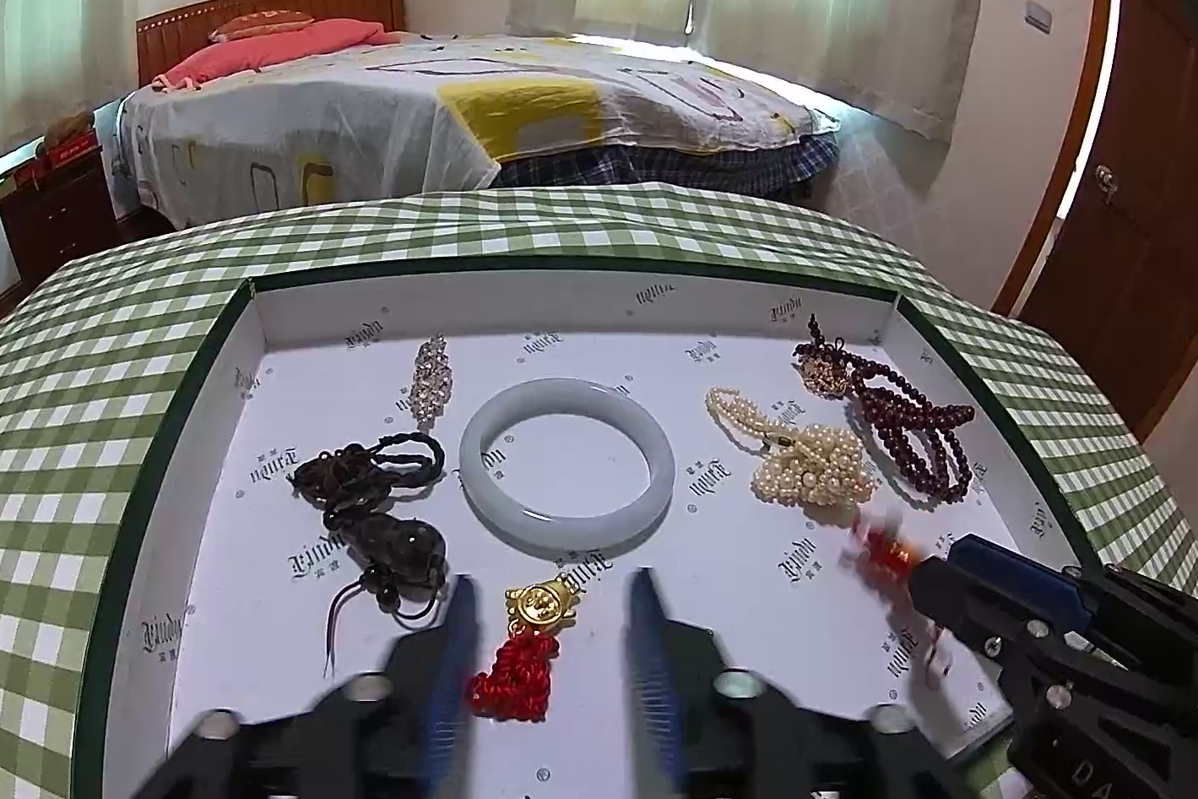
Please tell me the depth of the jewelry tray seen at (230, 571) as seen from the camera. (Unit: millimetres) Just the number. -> 132
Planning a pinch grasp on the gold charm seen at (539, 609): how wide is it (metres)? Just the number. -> 0.019
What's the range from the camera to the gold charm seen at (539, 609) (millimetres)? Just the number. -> 131
